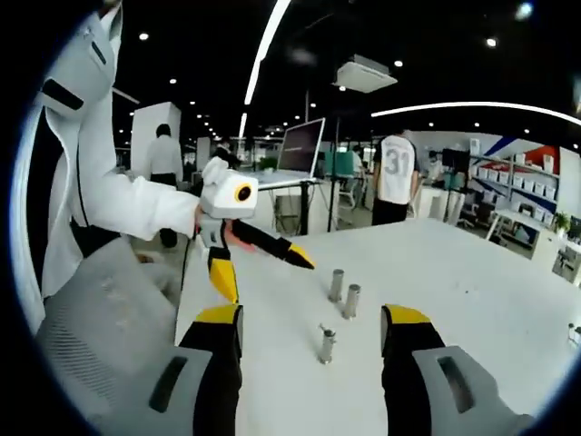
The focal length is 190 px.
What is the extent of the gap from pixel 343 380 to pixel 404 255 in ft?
1.43

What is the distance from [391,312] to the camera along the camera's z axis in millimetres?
90

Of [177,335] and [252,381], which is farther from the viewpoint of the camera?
[177,335]

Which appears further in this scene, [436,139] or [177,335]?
[436,139]

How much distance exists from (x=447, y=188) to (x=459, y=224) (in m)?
0.94

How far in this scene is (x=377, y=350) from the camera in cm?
22.1

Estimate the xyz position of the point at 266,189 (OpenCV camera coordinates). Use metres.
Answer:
(-0.119, -0.113, 0.639)

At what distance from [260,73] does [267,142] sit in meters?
2.01

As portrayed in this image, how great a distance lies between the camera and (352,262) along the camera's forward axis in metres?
0.49

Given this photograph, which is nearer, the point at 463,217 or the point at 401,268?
the point at 401,268

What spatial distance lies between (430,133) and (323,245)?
18.381ft

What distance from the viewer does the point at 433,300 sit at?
1.020 feet

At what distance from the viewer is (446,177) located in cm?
293.6

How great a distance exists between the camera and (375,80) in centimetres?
244.4

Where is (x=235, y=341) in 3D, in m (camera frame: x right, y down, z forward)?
(-0.030, 0.054, 0.072)

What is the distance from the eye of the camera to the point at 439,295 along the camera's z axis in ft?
1.06

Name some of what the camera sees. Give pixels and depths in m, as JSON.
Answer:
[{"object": "pin", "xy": [327, 345], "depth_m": 0.195}, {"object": "laptop", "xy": [300, 146], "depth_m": 0.797}]

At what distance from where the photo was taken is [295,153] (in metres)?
0.82
